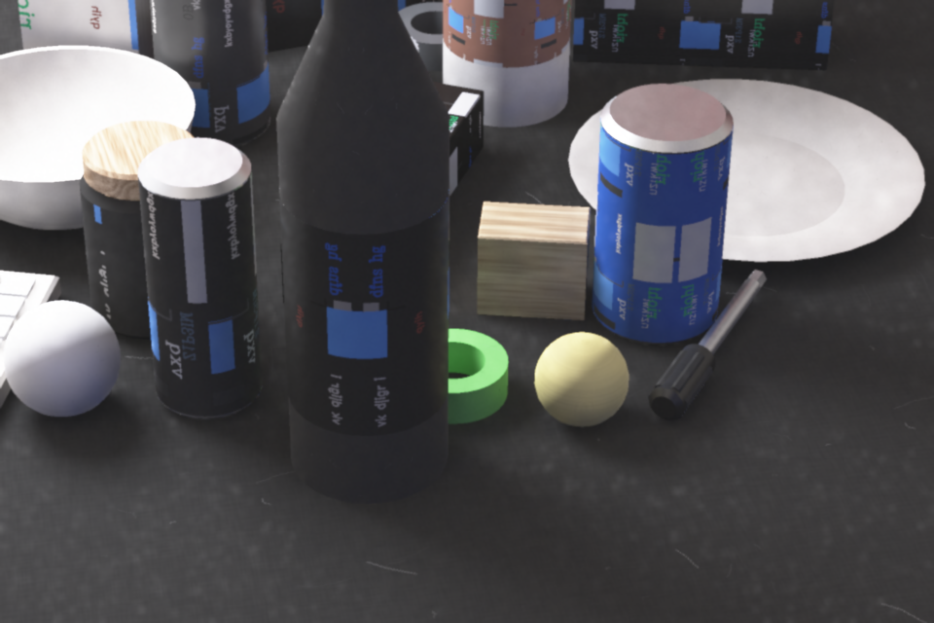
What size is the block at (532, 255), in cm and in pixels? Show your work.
Real size ≈ 5.9 cm
Edge pixels: (529, 316), (535, 204)
Apparent size = sqrt((535 - 529)^2 + (316 - 204)^2) = 112 px
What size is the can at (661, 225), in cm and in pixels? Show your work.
Real size ≈ 13.4 cm
Edge pixels: (656, 345), (668, 83)
Apparent size = sqrt((668 - 656)^2 + (345 - 83)^2) = 262 px
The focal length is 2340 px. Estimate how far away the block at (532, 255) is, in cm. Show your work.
Distance = focal length * real size / apparent size = 2340 * 5.9 / 112 = 123.3 cm
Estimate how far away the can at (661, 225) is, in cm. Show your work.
Distance = focal length * real size / apparent size = 2340 * 13.4 / 262 = 119.7 cm
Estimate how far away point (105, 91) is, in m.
1.36
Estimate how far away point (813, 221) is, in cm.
130.4
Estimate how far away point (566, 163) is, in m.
1.36
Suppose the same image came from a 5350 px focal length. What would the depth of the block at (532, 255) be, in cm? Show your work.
Distance = focal length * real size / apparent size = 5350 * 5.9 / 112 = 281.8 cm
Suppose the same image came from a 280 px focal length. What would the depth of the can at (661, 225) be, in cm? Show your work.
Distance = focal length * real size / apparent size = 280 * 13.4 / 262 = 14.3 cm
